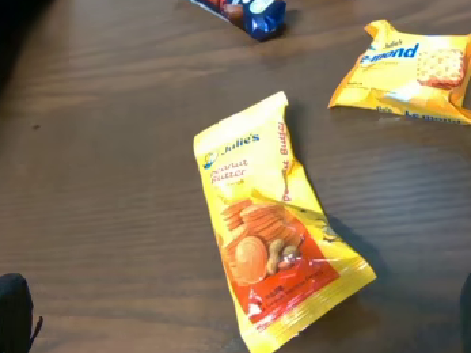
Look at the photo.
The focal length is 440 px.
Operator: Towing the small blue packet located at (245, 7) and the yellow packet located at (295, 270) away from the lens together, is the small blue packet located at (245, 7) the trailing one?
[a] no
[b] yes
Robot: [a] no
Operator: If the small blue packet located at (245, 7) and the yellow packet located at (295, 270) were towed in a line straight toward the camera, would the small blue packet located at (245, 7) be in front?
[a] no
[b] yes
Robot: [a] no
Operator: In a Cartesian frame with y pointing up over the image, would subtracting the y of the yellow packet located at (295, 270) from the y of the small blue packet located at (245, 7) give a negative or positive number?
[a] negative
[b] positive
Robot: [b] positive
